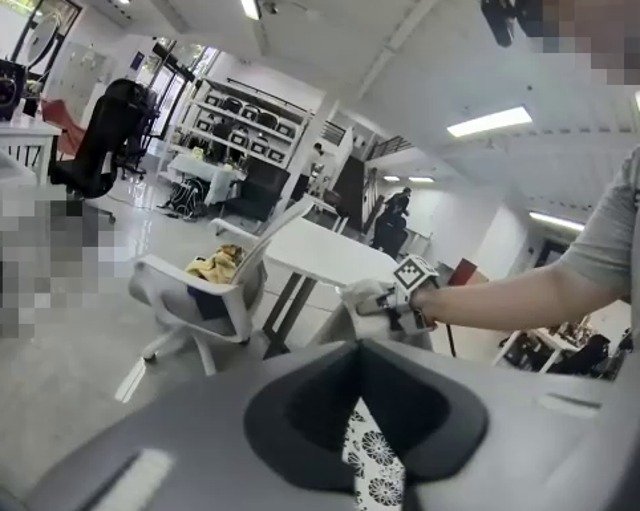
Check whether the distance from the camera to pixel 402,101 exceeds 20 ft.
Nope.
Depth to pixel 259,353, please. Use feet. A rough figure will do.
Looks like 4 ft.
Depth of pixel 453,151 from the viewer? Use feet. A rough figure will do.
It's about 9 ft away.
What's the camera's distance to pixel 453,121? Use feet. A rough figure will do.
It's about 8 ft away.
How far off is pixel 226,185 from whoever took this picture? Use feet. A rough figure will do.
Depth: 9 ft.
